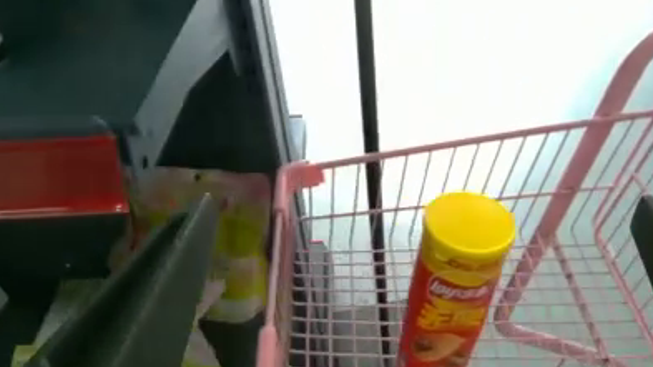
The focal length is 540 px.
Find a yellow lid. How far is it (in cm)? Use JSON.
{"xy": [469, 221], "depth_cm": 41.0}
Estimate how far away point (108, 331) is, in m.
0.08
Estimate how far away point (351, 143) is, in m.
2.06
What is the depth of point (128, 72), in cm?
32.4
